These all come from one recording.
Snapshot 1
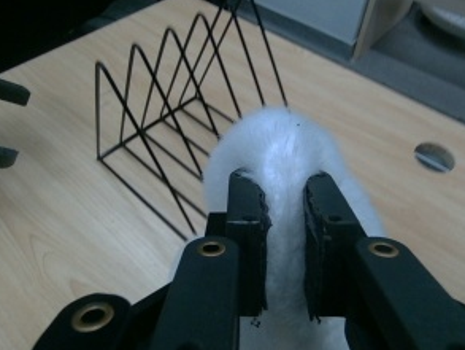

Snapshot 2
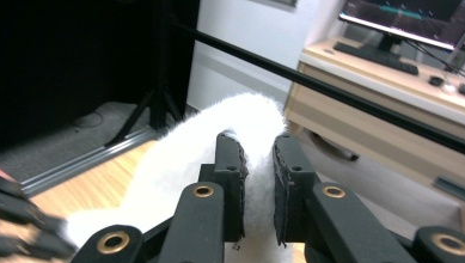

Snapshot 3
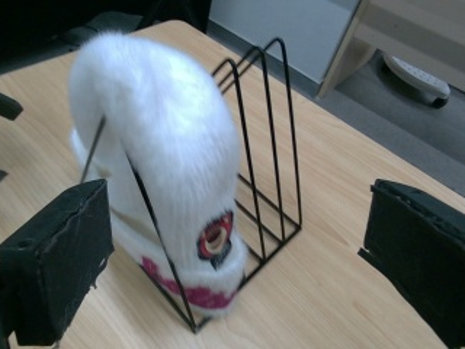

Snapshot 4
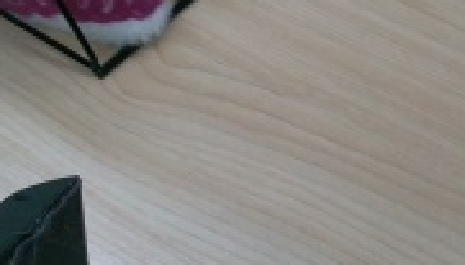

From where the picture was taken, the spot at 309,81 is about 0.260 m away.
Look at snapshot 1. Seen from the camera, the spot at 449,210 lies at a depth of 0.370 m.
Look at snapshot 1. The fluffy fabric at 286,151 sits 0.110 m from the camera.
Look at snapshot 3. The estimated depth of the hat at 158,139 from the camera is 0.156 m.
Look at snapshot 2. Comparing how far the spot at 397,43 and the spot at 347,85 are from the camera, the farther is the spot at 397,43.
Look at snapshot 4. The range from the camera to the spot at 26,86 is 0.264 m.
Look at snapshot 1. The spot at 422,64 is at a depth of 1.509 m.
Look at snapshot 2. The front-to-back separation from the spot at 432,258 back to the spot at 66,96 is 1.411 m.
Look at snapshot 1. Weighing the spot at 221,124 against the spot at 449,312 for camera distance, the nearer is the spot at 449,312.
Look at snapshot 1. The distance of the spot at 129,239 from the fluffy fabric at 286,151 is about 0.283 m.
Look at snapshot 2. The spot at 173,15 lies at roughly 1.365 m from the camera.
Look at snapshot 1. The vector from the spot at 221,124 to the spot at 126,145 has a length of 0.123 m.
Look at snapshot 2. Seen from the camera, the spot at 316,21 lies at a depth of 1.244 m.
